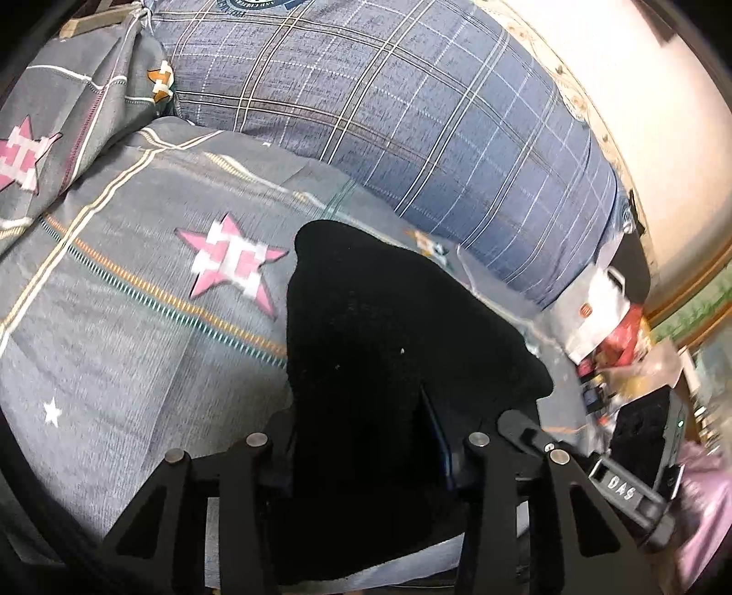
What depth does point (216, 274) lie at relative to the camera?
0.636 feet

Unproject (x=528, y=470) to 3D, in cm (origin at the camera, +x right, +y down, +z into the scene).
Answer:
(5.1, 4.9, 6.7)

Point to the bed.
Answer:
(115, 330)

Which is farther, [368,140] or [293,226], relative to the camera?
[368,140]

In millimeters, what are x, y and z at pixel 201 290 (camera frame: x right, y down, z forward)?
(-120, -17, 180)

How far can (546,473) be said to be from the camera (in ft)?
0.205

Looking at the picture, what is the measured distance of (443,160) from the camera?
410mm

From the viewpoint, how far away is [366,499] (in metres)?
0.095

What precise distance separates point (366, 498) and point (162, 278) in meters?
0.195

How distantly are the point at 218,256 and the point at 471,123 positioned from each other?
444mm

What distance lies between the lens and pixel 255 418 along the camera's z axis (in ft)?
0.526

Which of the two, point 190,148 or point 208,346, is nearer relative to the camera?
point 208,346

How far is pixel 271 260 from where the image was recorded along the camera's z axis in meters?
0.232

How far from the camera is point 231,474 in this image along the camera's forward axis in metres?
0.062

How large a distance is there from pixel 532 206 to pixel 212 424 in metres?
0.619

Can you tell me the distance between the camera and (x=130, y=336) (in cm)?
13.6
